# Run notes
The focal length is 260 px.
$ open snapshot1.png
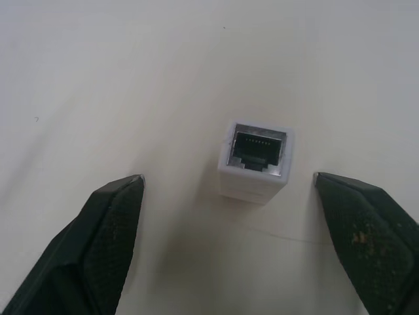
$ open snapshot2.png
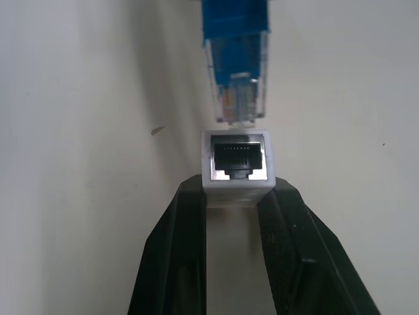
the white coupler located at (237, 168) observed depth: 79 millimetres
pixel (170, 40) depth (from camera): 148 millimetres
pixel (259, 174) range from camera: 78 millimetres
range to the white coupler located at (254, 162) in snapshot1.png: 80 millimetres
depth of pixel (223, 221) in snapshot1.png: 99 millimetres
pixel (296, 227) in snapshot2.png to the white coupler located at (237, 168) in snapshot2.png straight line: 24 millimetres
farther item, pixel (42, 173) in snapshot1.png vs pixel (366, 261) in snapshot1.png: pixel (42, 173) in snapshot1.png
